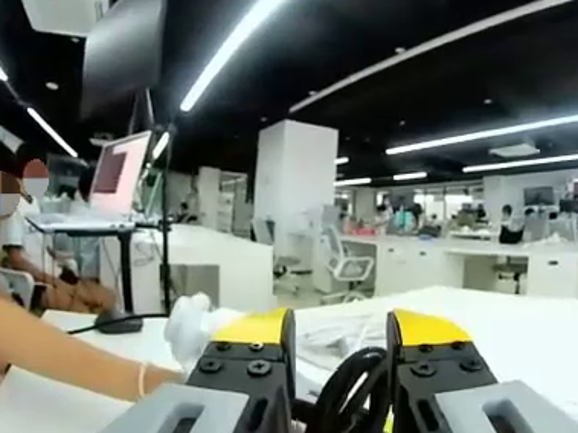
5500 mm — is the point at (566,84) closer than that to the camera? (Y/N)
Y

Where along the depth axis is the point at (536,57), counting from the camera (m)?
2.33 m

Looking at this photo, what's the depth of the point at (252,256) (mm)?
2255 mm

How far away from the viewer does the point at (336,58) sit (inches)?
130 in

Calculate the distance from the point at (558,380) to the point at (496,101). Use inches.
172 in

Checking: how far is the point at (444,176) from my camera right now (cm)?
490 cm

